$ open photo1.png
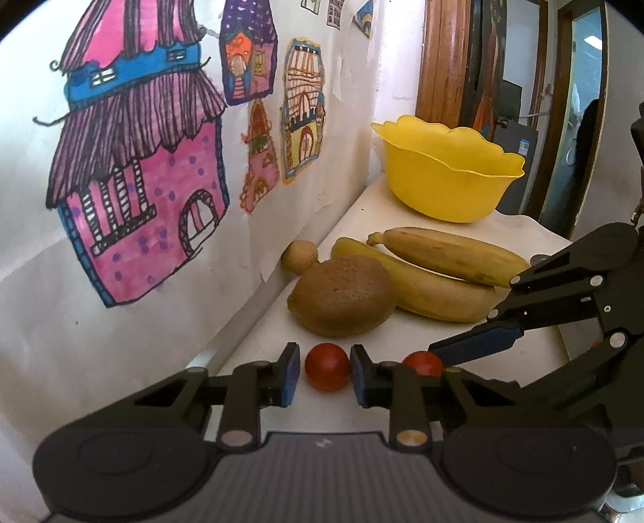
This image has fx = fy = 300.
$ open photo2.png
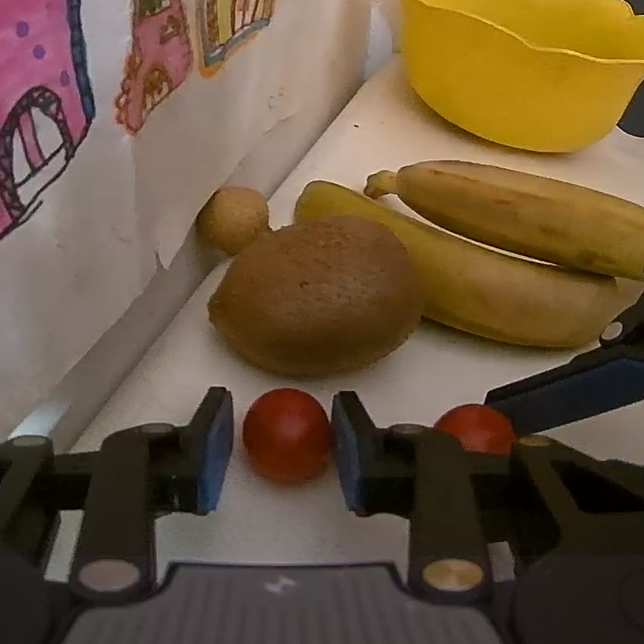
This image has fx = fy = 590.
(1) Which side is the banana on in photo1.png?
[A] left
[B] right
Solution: [B]
